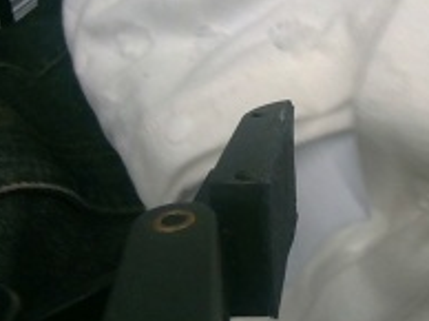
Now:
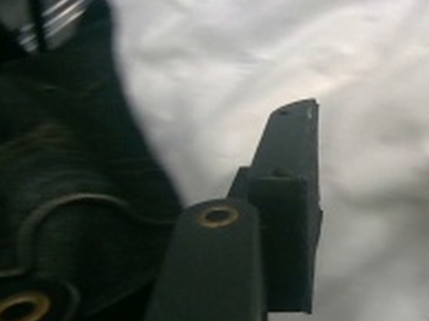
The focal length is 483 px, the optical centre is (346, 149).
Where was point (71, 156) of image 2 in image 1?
[15, 141]
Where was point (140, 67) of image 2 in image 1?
[85, 43]
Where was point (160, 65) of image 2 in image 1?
[107, 40]
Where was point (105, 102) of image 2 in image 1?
[60, 82]
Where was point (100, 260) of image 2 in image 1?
[46, 255]
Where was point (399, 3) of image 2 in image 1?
out of view
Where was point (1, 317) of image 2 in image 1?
on the gripper
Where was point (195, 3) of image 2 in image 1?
out of view
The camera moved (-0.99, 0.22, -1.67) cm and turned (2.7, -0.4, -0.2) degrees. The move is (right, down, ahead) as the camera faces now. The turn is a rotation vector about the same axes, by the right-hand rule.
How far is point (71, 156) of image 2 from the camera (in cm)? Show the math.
Match in image 1: (15, 141)
Lens distortion: small
Corrected for the turn = (15, 141) rotated by (-2.7, 0.4, 0.2) degrees = (20, 163)
Parallax in x = 20 - 71 = -51 px
Pixels from centre = 20 - 346 = -326 px
Depth = (focal length * move right - pixels from centre * move ahead) / parallax = (483 * (-0.99) - (-326) * (-1.67)) / (-51) = (-478.17 - 544.42) / (-51) = -1022.59 / (-51) = 20.1 cm
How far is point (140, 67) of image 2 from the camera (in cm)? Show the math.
Match in image 1: (85, 43)
Lens distortion: small
Corrected for the turn = (85, 43) rotated by (-2.7, 0.4, 0.2) degrees = (92, 66)
Parallax in x = 92 - 140 = -48 px
Pixels from centre = 92 - 346 = -254 px
Depth = (focal length * move right - pixels from centre * move ahead) / parallax = (483 * (-0.99) - (-254) * (-1.67)) / (-48) = (-478.17 - 424.18) / (-48) = -902.35 / (-48) = 18.8 cm
